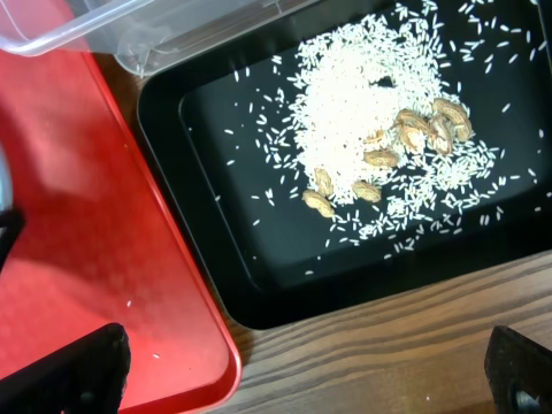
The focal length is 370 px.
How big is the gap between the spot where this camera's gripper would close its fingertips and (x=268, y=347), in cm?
23.9

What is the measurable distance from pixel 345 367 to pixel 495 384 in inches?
9.55

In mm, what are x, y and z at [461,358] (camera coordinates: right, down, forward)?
(151, 123, 290)

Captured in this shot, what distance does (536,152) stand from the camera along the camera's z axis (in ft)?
0.78

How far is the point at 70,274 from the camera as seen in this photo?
0.33 meters

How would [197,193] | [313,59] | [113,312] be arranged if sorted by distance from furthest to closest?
1. [113,312]
2. [197,193]
3. [313,59]

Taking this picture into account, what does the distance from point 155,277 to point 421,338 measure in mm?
222

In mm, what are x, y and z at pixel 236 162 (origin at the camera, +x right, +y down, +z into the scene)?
(-28, -33, 278)

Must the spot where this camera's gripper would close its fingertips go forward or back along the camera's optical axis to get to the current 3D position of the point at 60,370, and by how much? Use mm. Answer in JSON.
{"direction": "back", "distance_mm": 21}

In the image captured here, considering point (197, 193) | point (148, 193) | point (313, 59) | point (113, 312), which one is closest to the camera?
point (313, 59)

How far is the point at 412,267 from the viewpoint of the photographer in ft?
0.88

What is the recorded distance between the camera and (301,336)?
309 mm

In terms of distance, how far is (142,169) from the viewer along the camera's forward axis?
28.0cm

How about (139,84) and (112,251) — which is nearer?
(139,84)

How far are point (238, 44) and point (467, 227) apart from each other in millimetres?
202

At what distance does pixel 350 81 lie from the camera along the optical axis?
24.4cm

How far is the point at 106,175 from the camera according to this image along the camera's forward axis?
0.30m

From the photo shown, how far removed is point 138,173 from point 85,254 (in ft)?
0.29

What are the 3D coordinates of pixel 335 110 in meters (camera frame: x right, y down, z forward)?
(0.041, -0.065, 0.251)

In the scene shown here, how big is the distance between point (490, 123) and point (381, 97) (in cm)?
7.6

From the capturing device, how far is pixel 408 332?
0.959ft

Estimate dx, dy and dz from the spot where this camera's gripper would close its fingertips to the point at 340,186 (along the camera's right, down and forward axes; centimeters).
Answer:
(3.9, -4.9, 17.2)

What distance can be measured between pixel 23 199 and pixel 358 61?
0.933 feet

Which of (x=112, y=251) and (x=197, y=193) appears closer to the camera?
(x=197, y=193)

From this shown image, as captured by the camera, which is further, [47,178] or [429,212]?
[47,178]

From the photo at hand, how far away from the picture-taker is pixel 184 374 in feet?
1.11

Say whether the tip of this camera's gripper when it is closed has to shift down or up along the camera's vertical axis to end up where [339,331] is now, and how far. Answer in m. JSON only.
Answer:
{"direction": "down", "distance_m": 0.068}
